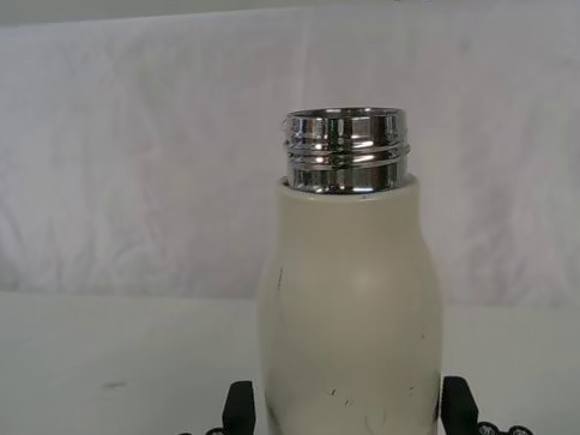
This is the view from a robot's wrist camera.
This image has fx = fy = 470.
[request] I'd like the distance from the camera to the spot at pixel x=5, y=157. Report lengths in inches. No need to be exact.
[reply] 25
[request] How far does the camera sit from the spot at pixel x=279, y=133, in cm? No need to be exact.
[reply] 54
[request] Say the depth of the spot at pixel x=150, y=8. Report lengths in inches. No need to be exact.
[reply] 31
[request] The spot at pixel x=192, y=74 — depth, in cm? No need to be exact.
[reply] 54
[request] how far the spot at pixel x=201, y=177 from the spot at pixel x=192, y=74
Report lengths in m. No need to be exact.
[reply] 0.12
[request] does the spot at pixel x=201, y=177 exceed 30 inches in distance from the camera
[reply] no
